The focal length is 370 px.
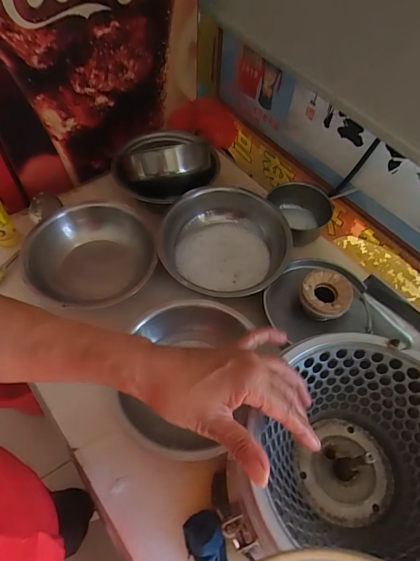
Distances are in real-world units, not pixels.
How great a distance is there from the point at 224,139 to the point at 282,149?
0.229m

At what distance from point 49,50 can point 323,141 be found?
691 mm

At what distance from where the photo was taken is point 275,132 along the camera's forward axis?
1107mm

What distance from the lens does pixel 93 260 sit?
0.959m

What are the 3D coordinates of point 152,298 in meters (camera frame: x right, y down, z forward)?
(-0.125, 0.040, 0.818)

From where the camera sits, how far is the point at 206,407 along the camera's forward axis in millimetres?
278

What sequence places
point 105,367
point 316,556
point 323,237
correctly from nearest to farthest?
point 316,556
point 105,367
point 323,237

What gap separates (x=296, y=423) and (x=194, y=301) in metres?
0.538

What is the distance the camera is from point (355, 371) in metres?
0.408

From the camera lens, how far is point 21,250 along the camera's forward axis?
958 millimetres

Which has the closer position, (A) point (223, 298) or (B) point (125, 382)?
(B) point (125, 382)

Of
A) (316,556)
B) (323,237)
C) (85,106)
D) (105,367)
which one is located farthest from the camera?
(323,237)

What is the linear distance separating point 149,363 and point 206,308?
520mm

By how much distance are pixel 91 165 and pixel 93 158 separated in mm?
23

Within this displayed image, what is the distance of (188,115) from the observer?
3.619 feet

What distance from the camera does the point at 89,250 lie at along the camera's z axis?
968mm

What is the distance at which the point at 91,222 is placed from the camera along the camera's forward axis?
0.972 metres

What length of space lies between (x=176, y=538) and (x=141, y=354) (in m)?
0.513

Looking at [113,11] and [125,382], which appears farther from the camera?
[113,11]

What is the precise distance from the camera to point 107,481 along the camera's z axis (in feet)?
2.252

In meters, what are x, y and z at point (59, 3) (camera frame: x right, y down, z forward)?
(-0.321, -0.591, 0.800)

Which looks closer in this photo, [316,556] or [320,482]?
[316,556]

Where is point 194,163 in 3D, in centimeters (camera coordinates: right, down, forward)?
(-3.8, -29.2, 93.5)
